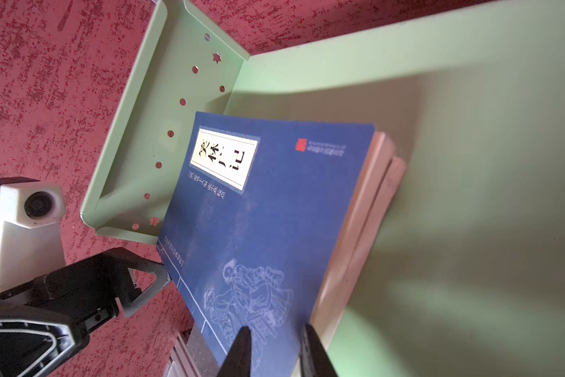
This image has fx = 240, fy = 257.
For the close book near (284,191) and the label near (224,153) to be equally far from the camera by moving only the close book near (284,191), should the close book near (284,191) go toward the camera or away from the camera?
Answer:
away from the camera
Were the two exactly the same model, which would appear bigger in this gripper's view, the label near (224,153) or the close book near (284,191)?
Answer:
the close book
